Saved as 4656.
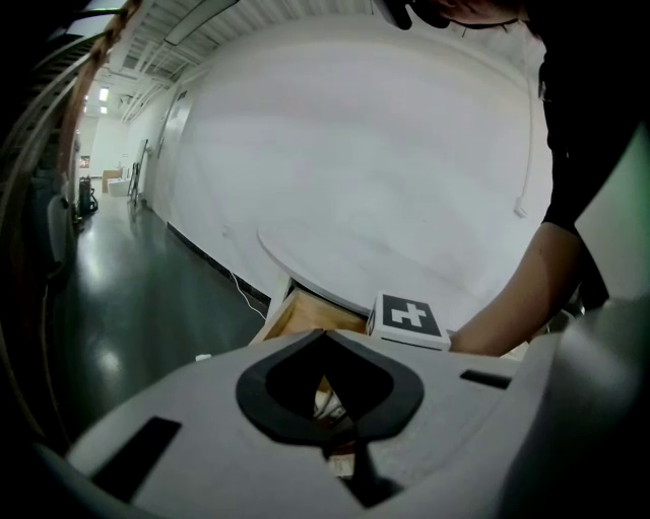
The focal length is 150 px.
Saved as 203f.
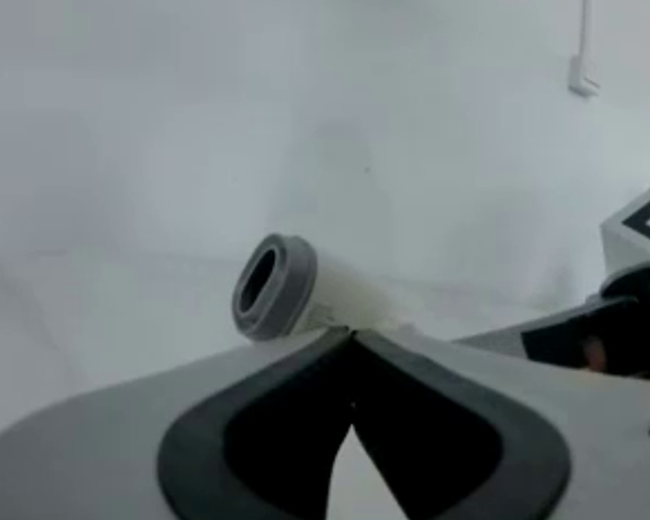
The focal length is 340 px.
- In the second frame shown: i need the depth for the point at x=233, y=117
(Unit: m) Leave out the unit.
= 0.603
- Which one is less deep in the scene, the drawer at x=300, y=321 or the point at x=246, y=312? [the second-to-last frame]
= drawer at x=300, y=321
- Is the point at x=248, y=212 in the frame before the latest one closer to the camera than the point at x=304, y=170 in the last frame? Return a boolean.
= False
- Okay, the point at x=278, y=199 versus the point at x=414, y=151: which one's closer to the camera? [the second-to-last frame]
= point at x=414, y=151
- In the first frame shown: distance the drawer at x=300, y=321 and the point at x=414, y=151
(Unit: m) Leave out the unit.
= 0.948
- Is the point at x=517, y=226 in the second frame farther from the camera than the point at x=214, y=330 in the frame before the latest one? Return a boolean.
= False
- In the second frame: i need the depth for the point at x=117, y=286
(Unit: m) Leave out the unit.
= 0.628
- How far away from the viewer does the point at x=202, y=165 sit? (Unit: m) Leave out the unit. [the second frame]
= 0.626
